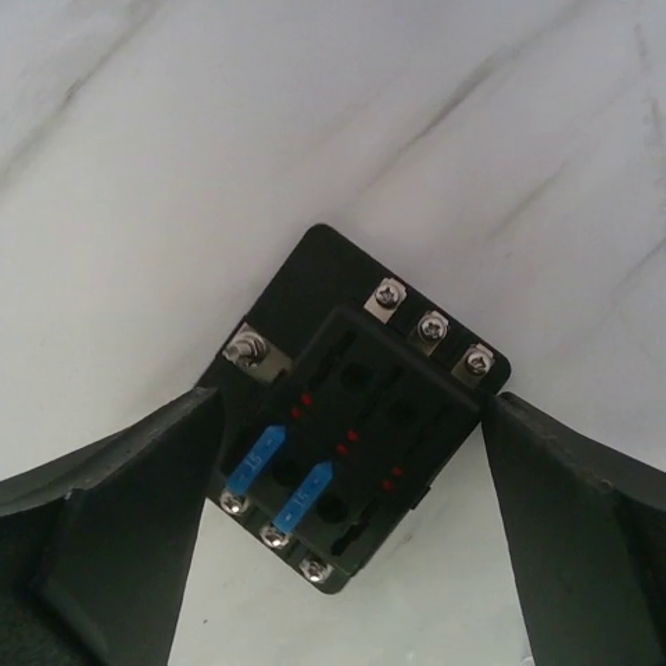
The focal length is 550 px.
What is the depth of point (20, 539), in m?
0.062
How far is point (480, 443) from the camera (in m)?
0.151
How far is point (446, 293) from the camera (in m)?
0.152
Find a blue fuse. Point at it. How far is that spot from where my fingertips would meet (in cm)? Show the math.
Where the fingertips would meet: at (342, 402), depth ≈ 14.9 cm
Blue fuse: at (321, 475), depth ≈ 13.8 cm
Forward = object depth - fingertip depth = 13.8 - 14.9 = -1.1 cm
Right of the fingertips ≈ -0.5 cm
Down from the fingertips ≈ 1.7 cm
Straight-line distance = sqrt(forward^2 + right^2 + down^2) = sqrt((-1.1)^2 + (-0.5)^2 + 1.7^2) = 2.1 cm
